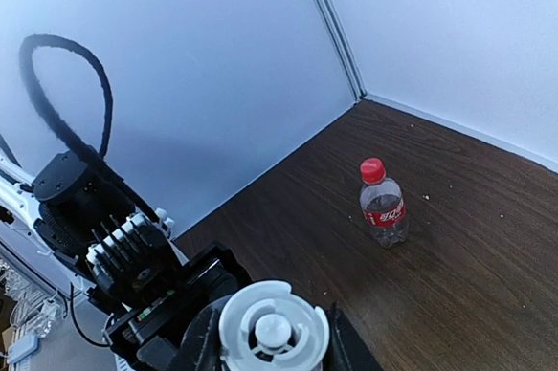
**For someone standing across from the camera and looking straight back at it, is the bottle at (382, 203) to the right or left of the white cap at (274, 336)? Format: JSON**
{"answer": "left"}

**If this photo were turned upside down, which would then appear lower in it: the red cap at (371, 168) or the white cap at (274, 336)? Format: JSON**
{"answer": "the red cap"}

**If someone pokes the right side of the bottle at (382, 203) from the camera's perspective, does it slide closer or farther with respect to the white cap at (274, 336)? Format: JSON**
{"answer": "closer"}

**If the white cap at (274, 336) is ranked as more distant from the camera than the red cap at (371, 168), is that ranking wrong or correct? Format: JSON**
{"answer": "wrong"}

